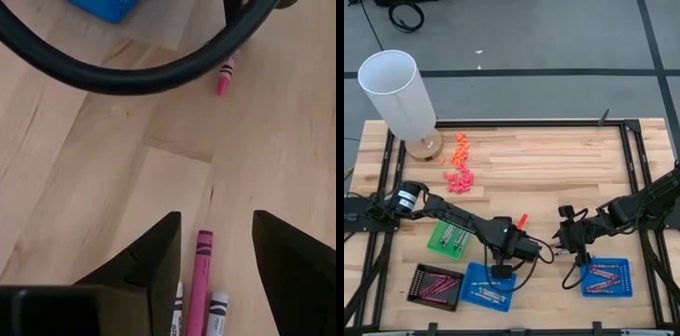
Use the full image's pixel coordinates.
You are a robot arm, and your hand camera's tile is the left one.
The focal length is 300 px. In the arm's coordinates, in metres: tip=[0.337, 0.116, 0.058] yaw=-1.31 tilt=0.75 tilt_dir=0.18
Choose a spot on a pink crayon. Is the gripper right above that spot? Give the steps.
Pink crayon: at (203, 274)
Where the gripper would land: (202, 245)
Error right in the image ≈ 0.000 m
Error up in the image ≈ -0.015 m
Image right, in the arm's axes = (cos(yaw), sin(yaw)) = (cos(-1.31), sin(-1.31)) = (0.258, -0.966)
Image up, in the arm's axes = (-sin(yaw), cos(yaw)) = (0.966, 0.258)
Move = error right × image right + error up × image up = 0.000 × (0.258, -0.966) + (-0.015) × (0.966, 0.258) = (-0.014, -0.004) m
Target = tip + move = (0.337, 0.116) + (-0.014, -0.004) = (0.323, 0.112) m
Length of the move = √((-0.014)² + (-0.004)²) = 0.015 m
Lined up (within 0.02 m)? 0.015 < 0.02, so yes
